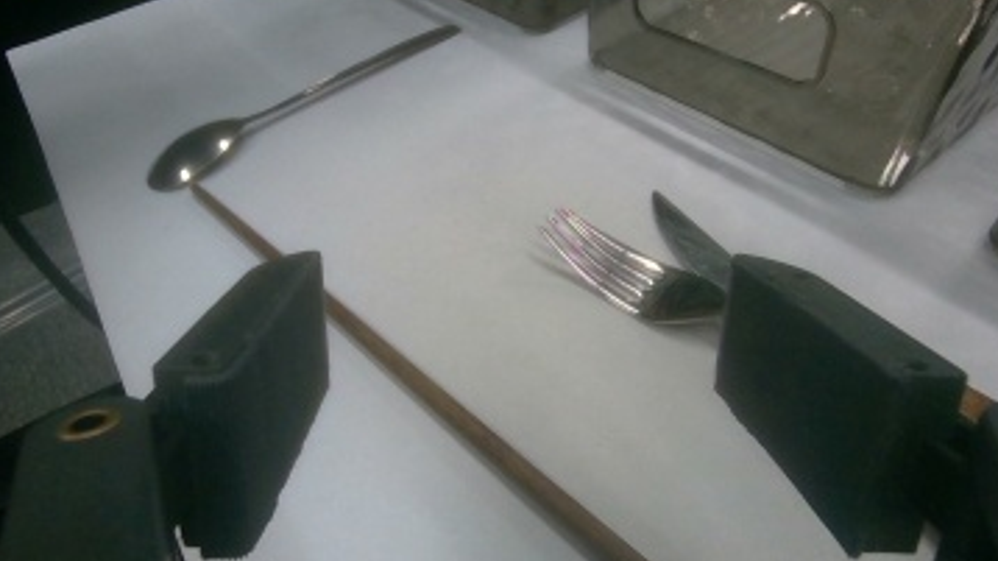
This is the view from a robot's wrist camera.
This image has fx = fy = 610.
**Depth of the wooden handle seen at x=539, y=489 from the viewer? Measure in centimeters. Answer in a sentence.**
Looking through the camera, the wooden handle seen at x=539, y=489 is about 16.0 centimeters away.

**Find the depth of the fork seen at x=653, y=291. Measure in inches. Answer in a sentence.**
The distance from the camera to the fork seen at x=653, y=291 is 7.8 inches.

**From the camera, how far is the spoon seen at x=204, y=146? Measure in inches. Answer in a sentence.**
Seen from the camera, the spoon seen at x=204, y=146 lies at a depth of 11.4 inches.

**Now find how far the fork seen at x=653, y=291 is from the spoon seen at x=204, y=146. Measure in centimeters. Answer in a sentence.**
The distance from the spoon seen at x=204, y=146 to the fork seen at x=653, y=291 is 21.8 centimeters.

